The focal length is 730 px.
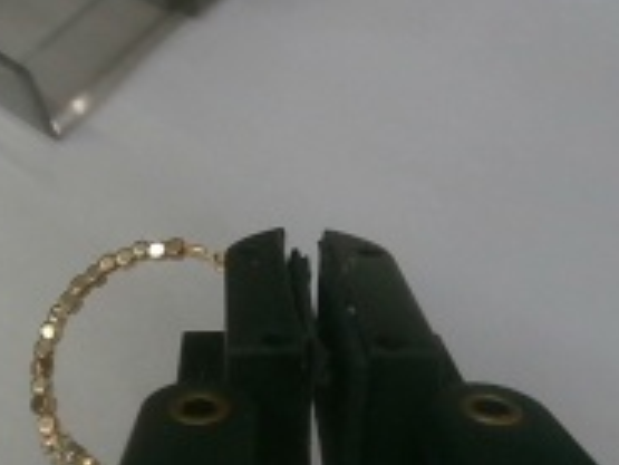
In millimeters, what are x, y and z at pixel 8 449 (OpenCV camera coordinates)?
(-75, 54, 173)

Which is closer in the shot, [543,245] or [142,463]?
[142,463]

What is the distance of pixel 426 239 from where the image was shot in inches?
8.45

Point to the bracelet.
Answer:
(75, 342)

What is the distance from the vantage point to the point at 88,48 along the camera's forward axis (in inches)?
8.73

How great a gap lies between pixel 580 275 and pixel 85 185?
0.479 feet

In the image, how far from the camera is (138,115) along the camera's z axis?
23.3 centimetres

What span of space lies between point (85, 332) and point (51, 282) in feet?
0.06

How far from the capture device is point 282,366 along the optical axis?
0.260 ft

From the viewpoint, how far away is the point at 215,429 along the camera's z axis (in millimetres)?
69

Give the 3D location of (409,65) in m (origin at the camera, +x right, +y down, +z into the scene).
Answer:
(0.033, -0.056, 0.252)

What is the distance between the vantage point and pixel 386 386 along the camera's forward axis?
0.08 m

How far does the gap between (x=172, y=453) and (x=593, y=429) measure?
0.494 ft

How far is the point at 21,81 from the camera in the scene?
0.20m

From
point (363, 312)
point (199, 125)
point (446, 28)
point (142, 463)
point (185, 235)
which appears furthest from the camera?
point (446, 28)

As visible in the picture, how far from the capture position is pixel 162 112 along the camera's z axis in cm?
23.4

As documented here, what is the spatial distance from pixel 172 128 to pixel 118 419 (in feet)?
0.32

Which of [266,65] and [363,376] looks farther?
[266,65]
